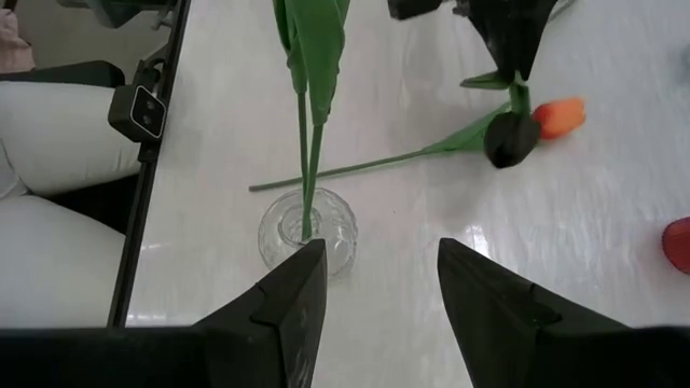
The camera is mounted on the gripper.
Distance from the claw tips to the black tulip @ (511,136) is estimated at 198 millimetres.
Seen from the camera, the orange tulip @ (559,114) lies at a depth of 314 millimetres.
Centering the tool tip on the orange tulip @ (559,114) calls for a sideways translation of 178 millimetres to the right.
